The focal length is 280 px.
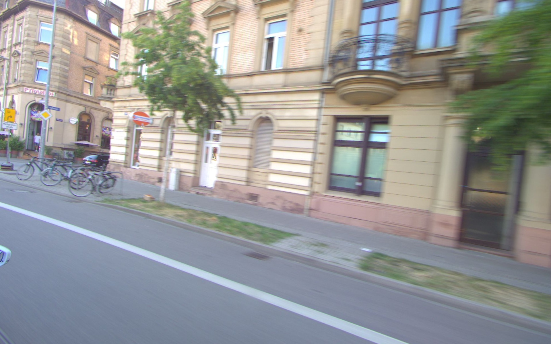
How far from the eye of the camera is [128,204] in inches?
357

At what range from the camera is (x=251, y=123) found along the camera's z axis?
38.4 ft

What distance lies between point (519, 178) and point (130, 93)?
18040 millimetres

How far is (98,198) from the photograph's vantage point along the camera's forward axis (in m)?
9.79

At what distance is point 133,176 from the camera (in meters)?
15.8

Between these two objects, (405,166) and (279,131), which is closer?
(405,166)

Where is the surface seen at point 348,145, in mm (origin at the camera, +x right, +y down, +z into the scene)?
(2491, -1144, 9774)

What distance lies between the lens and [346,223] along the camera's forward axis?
926 centimetres

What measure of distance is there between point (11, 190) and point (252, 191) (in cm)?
820

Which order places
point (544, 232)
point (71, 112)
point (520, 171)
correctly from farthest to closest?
1. point (71, 112)
2. point (520, 171)
3. point (544, 232)

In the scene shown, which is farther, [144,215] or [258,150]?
[258,150]

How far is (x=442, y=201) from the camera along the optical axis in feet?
25.5

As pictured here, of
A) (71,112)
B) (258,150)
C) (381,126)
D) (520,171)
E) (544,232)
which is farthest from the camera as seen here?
(71,112)

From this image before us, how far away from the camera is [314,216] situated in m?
9.88

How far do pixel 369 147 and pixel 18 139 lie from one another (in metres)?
30.3

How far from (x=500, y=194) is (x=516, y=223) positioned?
81 cm

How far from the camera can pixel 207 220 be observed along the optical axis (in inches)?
312

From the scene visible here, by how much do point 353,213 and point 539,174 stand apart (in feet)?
15.2

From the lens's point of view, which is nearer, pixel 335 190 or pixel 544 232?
pixel 544 232

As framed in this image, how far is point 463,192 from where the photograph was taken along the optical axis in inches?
317

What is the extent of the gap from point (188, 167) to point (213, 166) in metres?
1.28

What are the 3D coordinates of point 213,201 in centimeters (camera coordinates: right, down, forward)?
(-262, 85, 1169)

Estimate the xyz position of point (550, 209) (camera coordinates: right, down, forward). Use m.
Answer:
(6.42, 0.67, 6.64)
